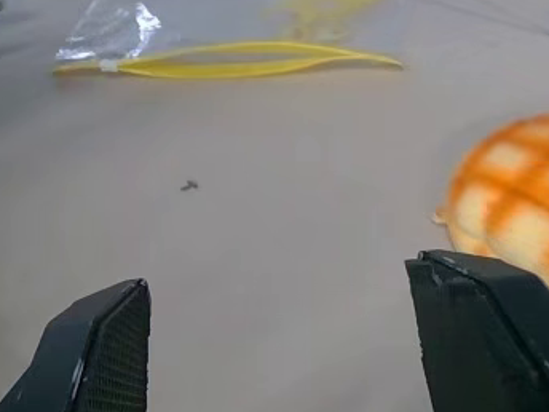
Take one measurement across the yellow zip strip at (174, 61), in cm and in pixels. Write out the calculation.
True span ≈ 21.5 cm
Edges: (58, 66), (381, 54)
Span in the image = √((381 - 58)² + (66 - 54)²) = 323 px
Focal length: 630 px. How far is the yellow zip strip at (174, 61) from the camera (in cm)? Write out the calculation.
Distance = focal length · true span / span in the image = 630 · 21.5 / 323 = 41.9 cm
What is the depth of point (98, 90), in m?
0.403
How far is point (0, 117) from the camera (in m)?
0.398
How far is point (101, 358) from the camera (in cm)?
7.3
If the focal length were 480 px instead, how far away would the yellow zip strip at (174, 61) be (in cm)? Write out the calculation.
Distance = focal length · true span / span in the image = 480 · 21.5 / 323 = 32.0 cm
